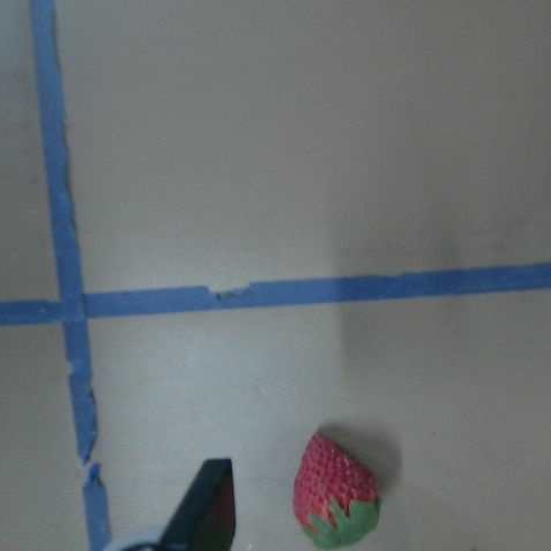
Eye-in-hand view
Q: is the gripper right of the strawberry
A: yes
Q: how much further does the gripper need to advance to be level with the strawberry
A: 2.5 cm along the approach axis.
